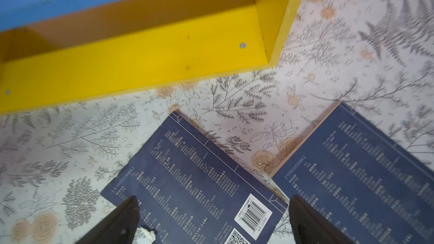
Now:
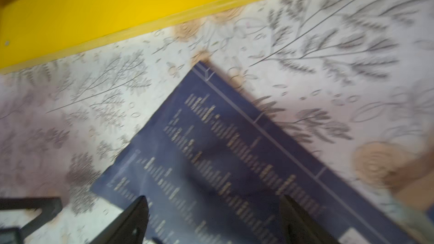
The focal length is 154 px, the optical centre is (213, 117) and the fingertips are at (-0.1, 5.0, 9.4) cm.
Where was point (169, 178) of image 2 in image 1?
[153, 183]
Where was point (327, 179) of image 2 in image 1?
[239, 171]
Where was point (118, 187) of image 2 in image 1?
[118, 192]
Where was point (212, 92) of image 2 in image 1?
[181, 129]
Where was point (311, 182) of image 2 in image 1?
[232, 173]
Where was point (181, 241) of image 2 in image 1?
[161, 223]
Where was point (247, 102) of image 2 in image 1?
[201, 134]
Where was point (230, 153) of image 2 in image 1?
[191, 163]
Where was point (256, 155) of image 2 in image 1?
[205, 163]
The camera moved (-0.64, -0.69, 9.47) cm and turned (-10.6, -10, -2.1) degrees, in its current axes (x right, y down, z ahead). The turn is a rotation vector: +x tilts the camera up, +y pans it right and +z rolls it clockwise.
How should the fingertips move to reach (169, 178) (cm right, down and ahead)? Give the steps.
In image 1: (153, 183)
Lens distortion: small, but non-square pixels can throw off triangulation
Estimated depth ≈ 12.1 cm
Right of the camera ≈ -3.5 cm
Down from the camera ≈ 4.5 cm
Offset = (right, down, depth) - fingertips = (-3.5, 4.5, 12.1) - (-0.1, 5.0, 9.4) = (-3.4, -0.5, 2.7) cm
Between the fingers? no
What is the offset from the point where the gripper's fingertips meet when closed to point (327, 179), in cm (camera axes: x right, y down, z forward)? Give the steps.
In image 1: (239, 171)
Lens distortion: small
With the camera's turn undone = (239, 171) rotated by (10.6, 10, 2.1) degrees = (264, 144)
Disparity in x = 264 - 327 = -63 px
Pixels from centre = 264 - 213 = 51 px
Depth = (focal length · move right - pixels from centre · move ahead) / disparity = (154 · (-0.64) - 51 · 9.47) / (-63) = (-98.56 - 482.97) / (-63) = -581.53 / (-63) = 9.2 cm
Right of the camera ≈ 6.8 cm
Down from the camera ≈ 3.5 cm
Offset = (right, down, depth) - fingertips = (6.8, 3.5, 9.2) - (-0.1, 5.0, 9.4) = (6.9, -1.5, -0.2) cm
Between the fingers? no
